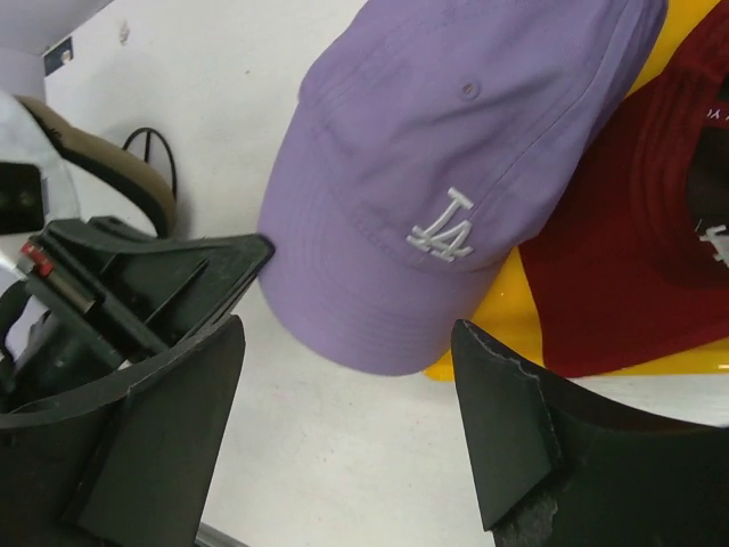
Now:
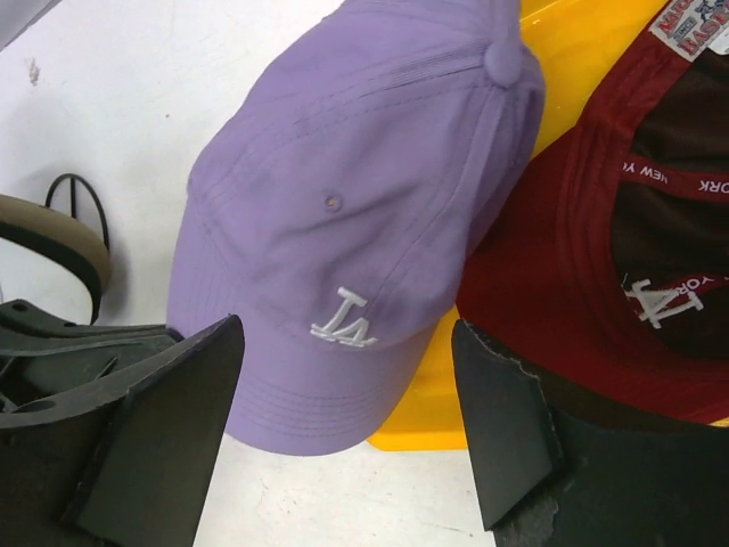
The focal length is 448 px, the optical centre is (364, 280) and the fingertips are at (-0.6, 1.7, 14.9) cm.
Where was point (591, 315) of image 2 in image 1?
[662, 258]
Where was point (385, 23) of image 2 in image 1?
out of view
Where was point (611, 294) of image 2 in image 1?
[683, 238]
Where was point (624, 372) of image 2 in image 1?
[693, 309]
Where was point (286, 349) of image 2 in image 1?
[374, 260]
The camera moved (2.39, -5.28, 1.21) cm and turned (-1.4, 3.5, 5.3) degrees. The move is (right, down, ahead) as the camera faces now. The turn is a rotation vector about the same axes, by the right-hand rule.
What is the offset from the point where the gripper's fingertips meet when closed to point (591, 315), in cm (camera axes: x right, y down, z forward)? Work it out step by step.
In image 1: (662, 258)
Lens distortion: small
Corrected for the turn = (662, 258) rotated by (1.4, -3.5, -5.3) degrees = (621, 223)
Disparity in y = 223 − 315 = -92 px
Pixels from centre = 223 − 280 = -57 px
Depth = (focal length × move down − pixels from centre × move ahead) / disparity = (448 × (-5.28) − (-57) × 1.21) / (-92) = (-2365.44 − (-68.97)) / (-92) = -2296.47 / (-92) = 25.0 cm
Right of the camera = (x − centre x) × depth / focal length = (591 − 364) × 25.0 / 448 = 12.7 cm
Down from the camera = (y − centre y) × depth / focal length = (315 − 280) × 25.0 / 448 = 2.0 cm
From the fingertips = (right, down, depth) − fingertips = (12.7, 2.0, 25.0) − (-0.6, 1.7, 14.9) = (13.3, 0.3, 10.1) cm
Would closing now pinch that exact spot? no
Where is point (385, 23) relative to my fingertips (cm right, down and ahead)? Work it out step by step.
In image 1: out of view, so can't triangulate
Depth ≈ 16.7 cm
Right of the camera = (x − centre x) × depth / focal length = (385 − 364) × 16.7 / 448 = 0.8 cm
Down from the camera = (y − centre y) × depth / focal length = (23 − 280) × 16.7 / 448 = -9.6 cm
From the fingertips = (right, down, depth) − fingertips = (0.8, -9.6, 16.7) − (-0.6, 1.7, 14.9) = (1.4, -11.3, 1.8) cm
Would closing now pinch that exact spot? no
